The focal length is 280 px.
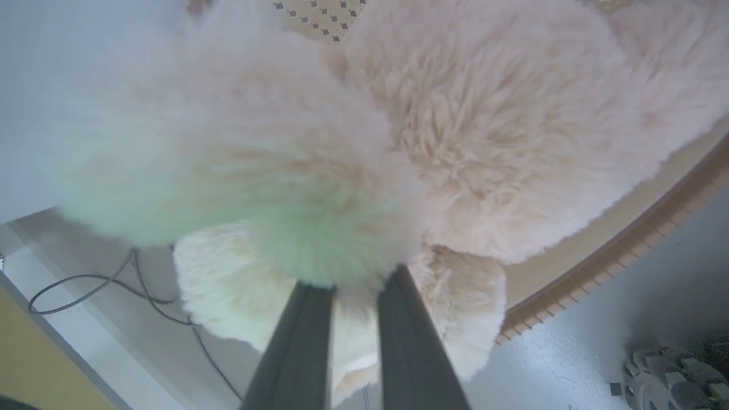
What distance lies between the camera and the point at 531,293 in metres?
0.142

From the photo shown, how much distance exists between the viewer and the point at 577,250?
133 millimetres

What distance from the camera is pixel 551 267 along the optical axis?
0.455 ft
